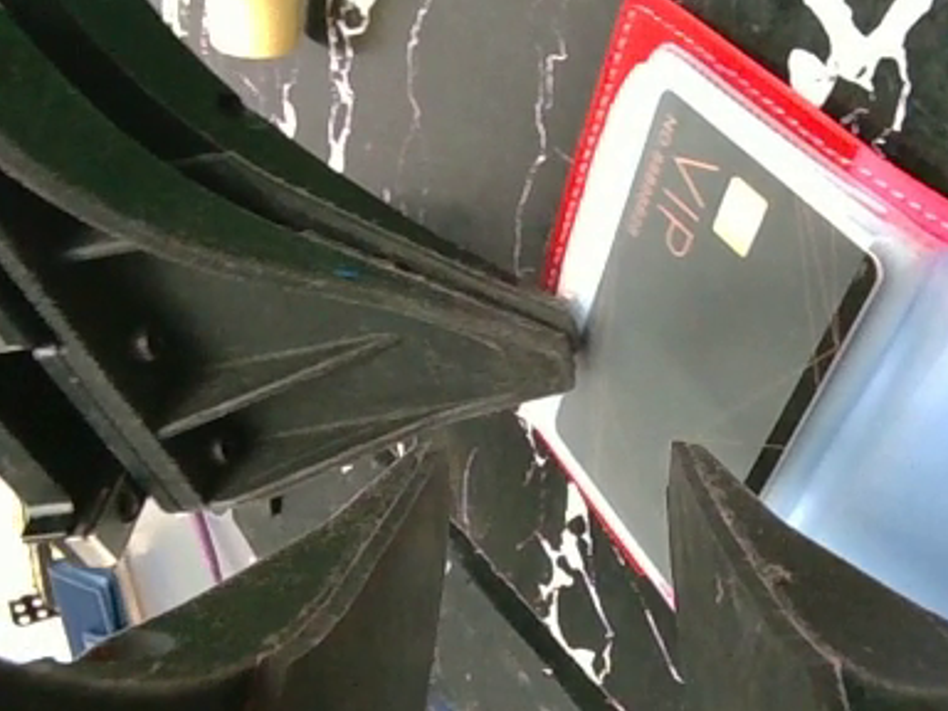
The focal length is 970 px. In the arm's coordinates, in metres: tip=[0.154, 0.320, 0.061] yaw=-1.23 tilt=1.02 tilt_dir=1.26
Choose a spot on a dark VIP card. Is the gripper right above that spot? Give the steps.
Dark VIP card: pixel (731, 295)
Where the gripper would land: (725, 413)
Offset right in the image ≈ -0.001 m
Offset up in the image ≈ 0.022 m
Image right, in the arm's axes = (cos(yaw), sin(yaw)) = (cos(-1.23), sin(-1.23)) = (0.334, -0.942)
Image up, in the arm's axes = (-sin(yaw), cos(yaw)) = (0.942, 0.334)
Move = offset right × image right + offset up × image up = -0.001 × (0.334, -0.942) + 0.022 × (0.942, 0.334) = (0.020, 0.008) m
Target = tip + move = (0.154, 0.320) + (0.020, 0.008) = (0.174, 0.328) m
Distance to move = √(0.020² + 0.008²) = 0.022 m
Lined up (within 0.02 m)? 0.022 ≥ 0.02, so no
